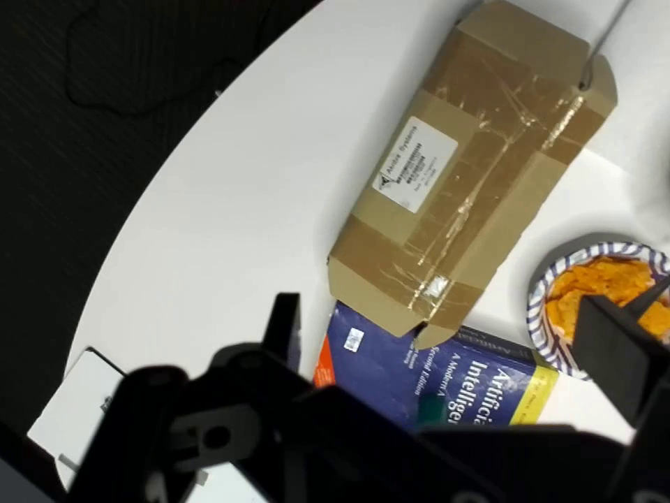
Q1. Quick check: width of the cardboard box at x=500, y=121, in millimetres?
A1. About 149 millimetres.

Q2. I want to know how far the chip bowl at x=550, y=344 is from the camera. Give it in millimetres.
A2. About 528 millimetres.

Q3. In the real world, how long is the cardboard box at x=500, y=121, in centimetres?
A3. About 31.2 centimetres.

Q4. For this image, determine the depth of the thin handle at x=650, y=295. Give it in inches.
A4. About 17.5 inches.

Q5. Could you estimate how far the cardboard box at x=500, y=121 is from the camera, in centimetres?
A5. About 43.9 centimetres.

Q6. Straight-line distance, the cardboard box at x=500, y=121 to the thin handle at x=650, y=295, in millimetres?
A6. About 200 millimetres.

